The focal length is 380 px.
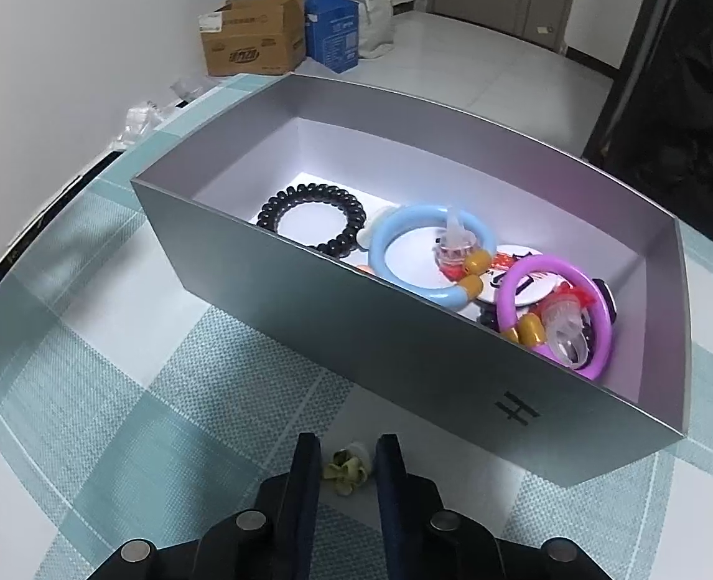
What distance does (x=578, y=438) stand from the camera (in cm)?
8.5

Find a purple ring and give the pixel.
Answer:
(557,314)

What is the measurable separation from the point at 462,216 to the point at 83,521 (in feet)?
0.672

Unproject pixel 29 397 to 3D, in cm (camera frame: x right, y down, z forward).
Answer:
(-15.1, 4.2, 12.4)

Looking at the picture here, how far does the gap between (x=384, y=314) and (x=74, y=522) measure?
13.9cm

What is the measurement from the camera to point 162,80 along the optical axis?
0.896 metres

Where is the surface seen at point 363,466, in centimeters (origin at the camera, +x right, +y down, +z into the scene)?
(0.2, 5.6, 11.4)

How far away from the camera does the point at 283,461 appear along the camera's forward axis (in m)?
0.118

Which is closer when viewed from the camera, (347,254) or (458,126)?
(458,126)

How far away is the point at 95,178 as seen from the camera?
0.704 ft

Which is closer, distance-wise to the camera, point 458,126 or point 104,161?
point 458,126

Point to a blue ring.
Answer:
[430, 251]

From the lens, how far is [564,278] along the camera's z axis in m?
0.143

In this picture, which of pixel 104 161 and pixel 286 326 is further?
pixel 104 161

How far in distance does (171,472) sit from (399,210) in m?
0.142

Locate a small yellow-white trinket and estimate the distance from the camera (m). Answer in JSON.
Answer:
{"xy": [349, 466], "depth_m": 0.111}

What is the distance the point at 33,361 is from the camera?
0.135 m

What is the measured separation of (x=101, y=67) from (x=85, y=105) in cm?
10.9

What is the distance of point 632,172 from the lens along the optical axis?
34.7cm

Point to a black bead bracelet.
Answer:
(313, 218)

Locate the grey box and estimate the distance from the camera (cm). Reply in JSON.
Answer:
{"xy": [402, 351], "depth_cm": 10.1}

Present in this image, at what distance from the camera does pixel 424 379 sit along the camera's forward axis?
10.7 centimetres
